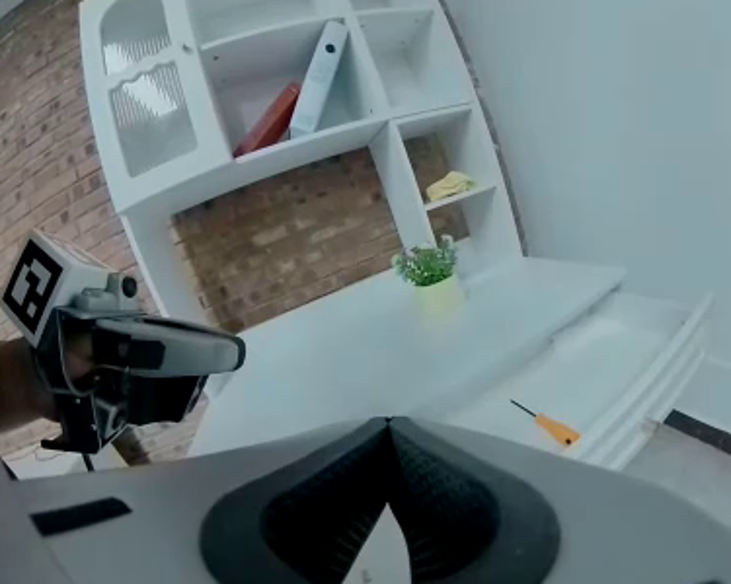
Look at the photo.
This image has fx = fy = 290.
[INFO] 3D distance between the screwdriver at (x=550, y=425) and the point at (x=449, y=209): 88.9 cm.
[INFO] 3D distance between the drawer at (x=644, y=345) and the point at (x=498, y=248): 55.6 cm.
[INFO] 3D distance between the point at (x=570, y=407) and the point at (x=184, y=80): 105.8 cm.
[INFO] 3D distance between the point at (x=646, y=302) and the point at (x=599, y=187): 44.3 cm.
